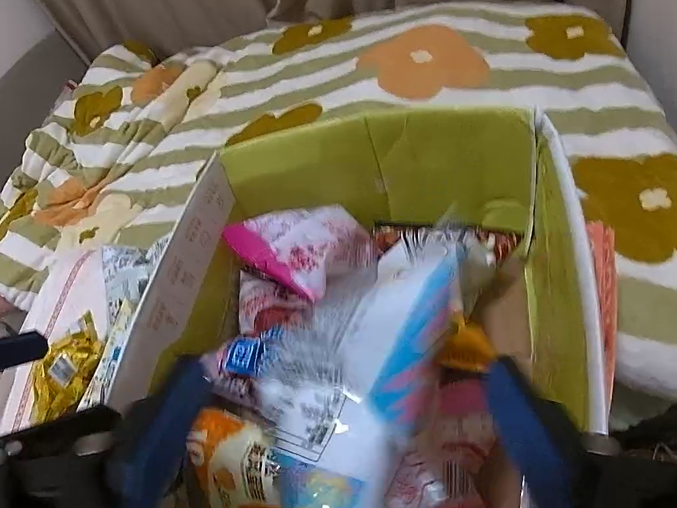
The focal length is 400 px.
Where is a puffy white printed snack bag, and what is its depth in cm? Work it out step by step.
Position in the image: (296, 248)
Edge pixels: (259, 272), (347, 212)
Span in the image = √((347 - 259)² + (272 - 212)²) = 107 px
Physical span ≈ 8.1 cm
Depth = focal length · physical span / span in the image = 400 · 8.1 / 107 = 30.3 cm
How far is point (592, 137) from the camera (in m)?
0.594
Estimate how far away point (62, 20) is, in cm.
121.8
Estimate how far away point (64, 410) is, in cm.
30.4
